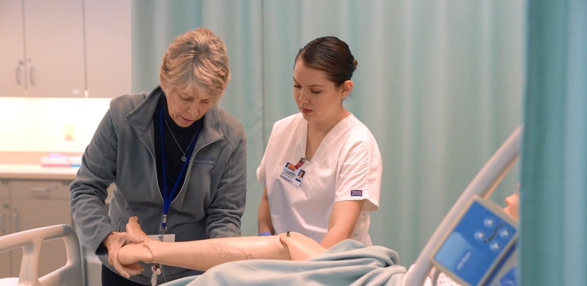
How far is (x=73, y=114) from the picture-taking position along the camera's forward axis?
425 cm

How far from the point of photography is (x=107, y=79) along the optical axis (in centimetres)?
390

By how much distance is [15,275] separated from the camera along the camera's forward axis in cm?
355

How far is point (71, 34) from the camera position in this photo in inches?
153

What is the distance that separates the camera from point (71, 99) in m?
4.23

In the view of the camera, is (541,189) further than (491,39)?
No

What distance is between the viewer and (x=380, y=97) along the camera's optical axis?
10.4ft

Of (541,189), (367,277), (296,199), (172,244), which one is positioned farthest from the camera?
(296,199)

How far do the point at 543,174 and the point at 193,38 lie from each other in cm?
117

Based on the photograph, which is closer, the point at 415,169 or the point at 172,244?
the point at 172,244

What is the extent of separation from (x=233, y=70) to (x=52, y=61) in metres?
1.45

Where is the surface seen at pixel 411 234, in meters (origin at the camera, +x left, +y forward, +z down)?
(-0.68, 3.18, 0.53)

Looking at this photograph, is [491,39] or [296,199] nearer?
[296,199]

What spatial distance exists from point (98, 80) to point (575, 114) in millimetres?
3664

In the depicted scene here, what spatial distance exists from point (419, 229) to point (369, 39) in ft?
3.69

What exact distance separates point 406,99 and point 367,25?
18.7 inches

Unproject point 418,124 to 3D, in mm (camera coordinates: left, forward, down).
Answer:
(-711, 3148, -108)

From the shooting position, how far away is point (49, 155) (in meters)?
4.01

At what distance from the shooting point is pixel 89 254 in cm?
298

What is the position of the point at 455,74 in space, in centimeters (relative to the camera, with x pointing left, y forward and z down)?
(-91, 309, -38)

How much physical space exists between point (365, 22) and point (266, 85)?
69 cm

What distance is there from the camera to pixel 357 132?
6.24 feet

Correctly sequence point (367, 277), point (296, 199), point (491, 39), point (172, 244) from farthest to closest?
1. point (491, 39)
2. point (296, 199)
3. point (172, 244)
4. point (367, 277)
